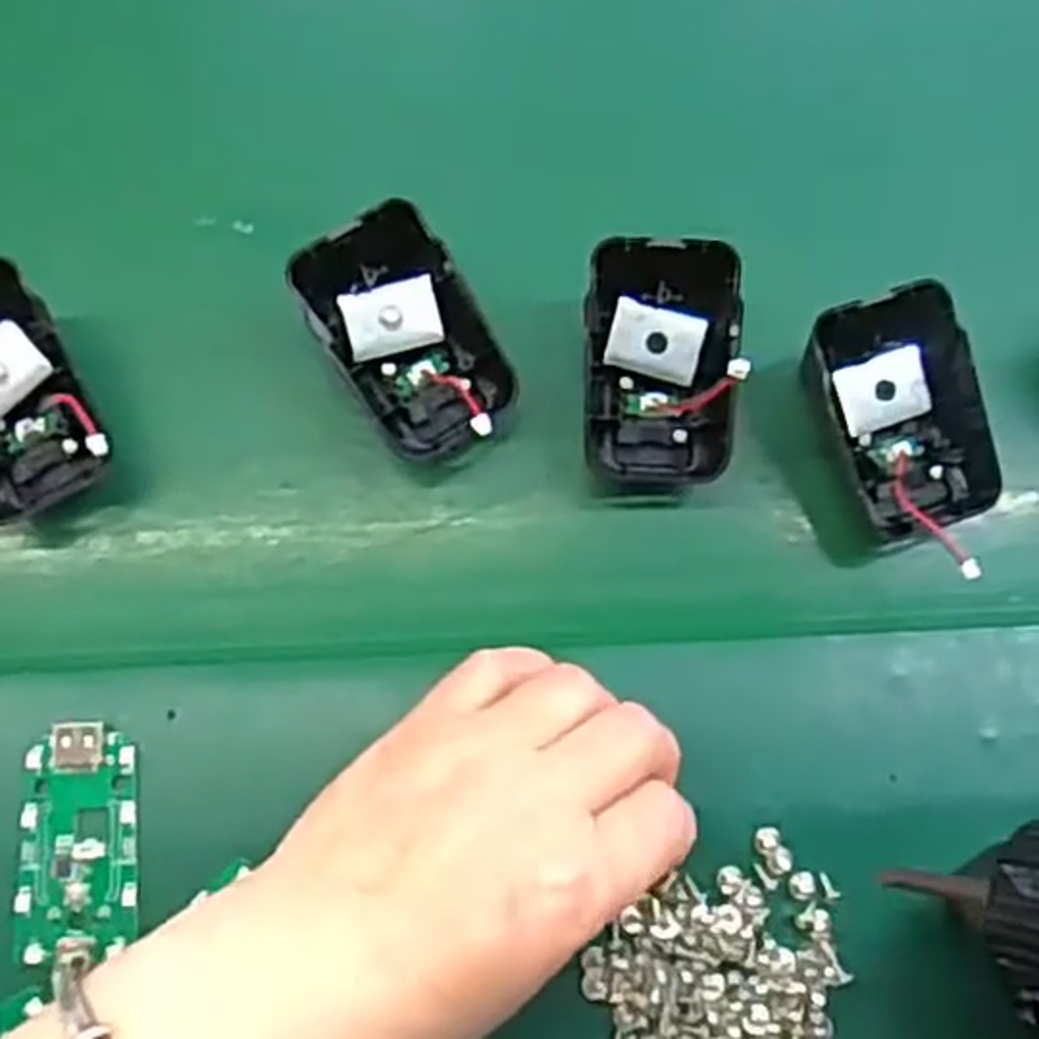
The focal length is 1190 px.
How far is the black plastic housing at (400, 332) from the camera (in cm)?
34.9
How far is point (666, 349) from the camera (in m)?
0.340
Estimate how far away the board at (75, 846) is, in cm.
32.6
